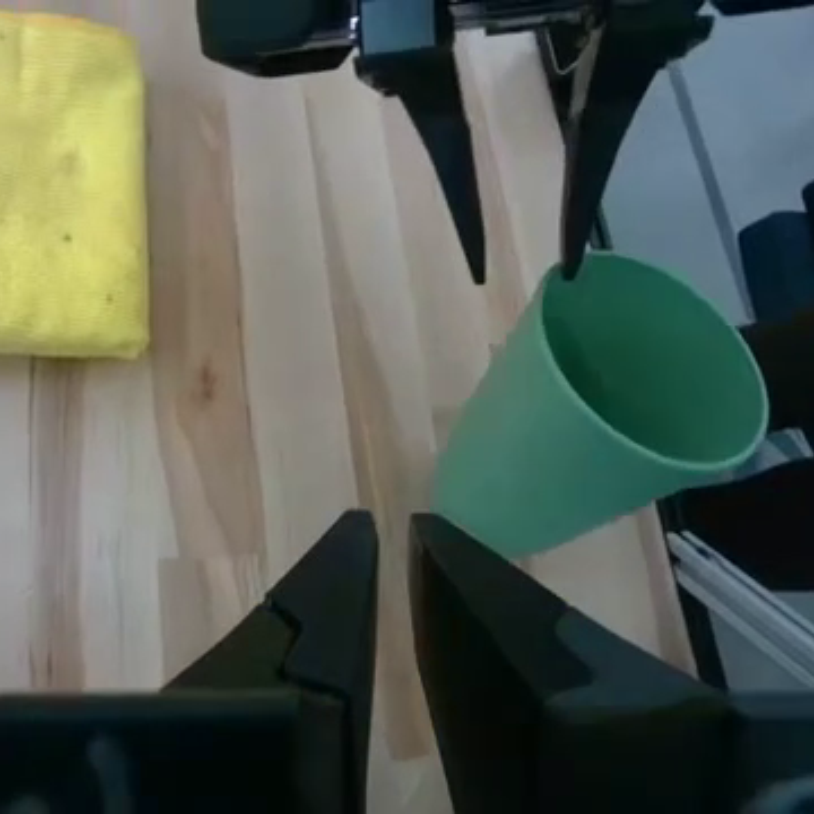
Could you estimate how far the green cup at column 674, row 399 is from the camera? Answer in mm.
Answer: The camera is 264 mm from the green cup at column 674, row 399.
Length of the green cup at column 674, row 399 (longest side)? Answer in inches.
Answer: My estimate is 4.4 in.
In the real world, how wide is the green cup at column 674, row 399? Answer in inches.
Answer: The green cup at column 674, row 399: about 2.9 in.
